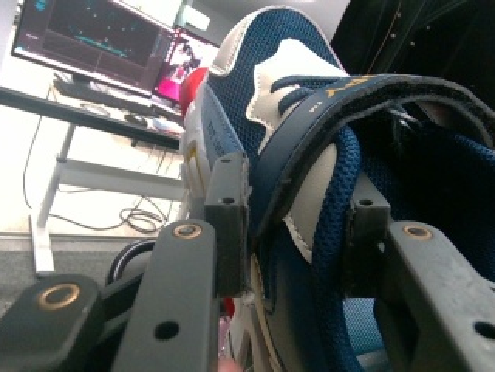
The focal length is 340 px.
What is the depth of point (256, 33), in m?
0.16
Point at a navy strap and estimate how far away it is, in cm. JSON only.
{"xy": [358, 96], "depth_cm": 8.7}
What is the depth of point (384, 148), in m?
0.13
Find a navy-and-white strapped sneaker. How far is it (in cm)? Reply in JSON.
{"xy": [328, 129], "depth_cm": 8.6}
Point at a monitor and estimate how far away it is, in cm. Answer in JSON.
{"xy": [93, 39], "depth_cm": 137.5}
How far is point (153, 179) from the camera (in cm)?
191.0
